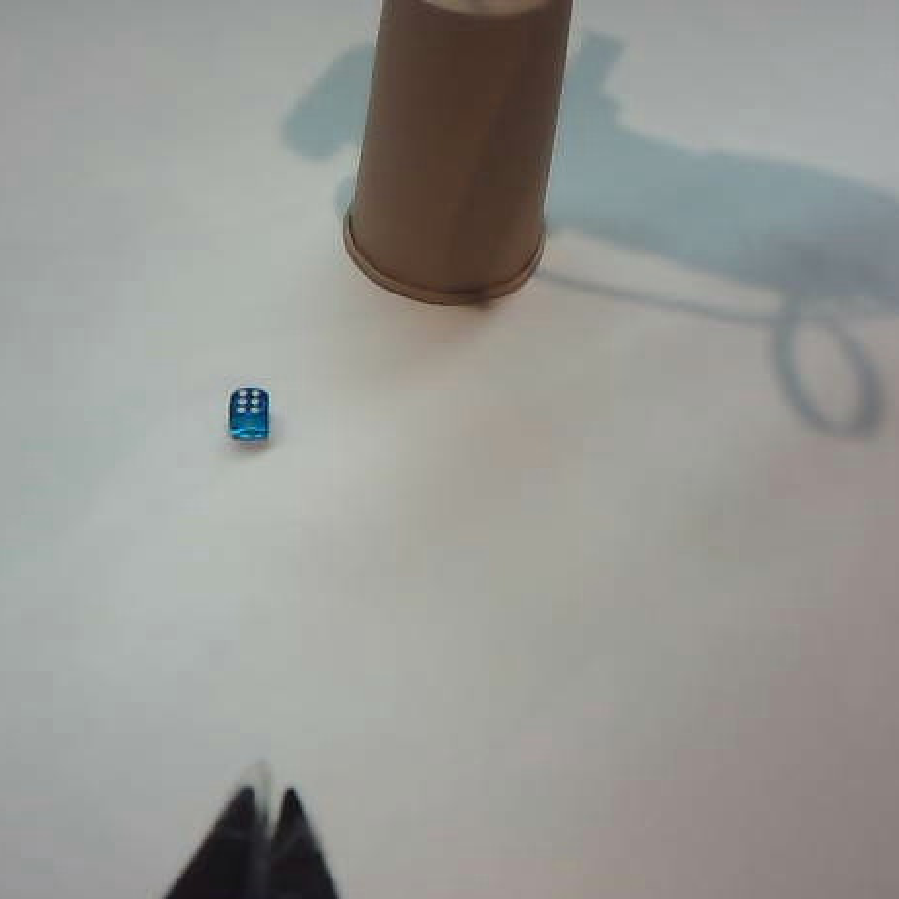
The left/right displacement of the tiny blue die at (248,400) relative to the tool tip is 2 centimetres to the left.
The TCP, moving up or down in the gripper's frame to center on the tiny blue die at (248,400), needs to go 3 centimetres down.
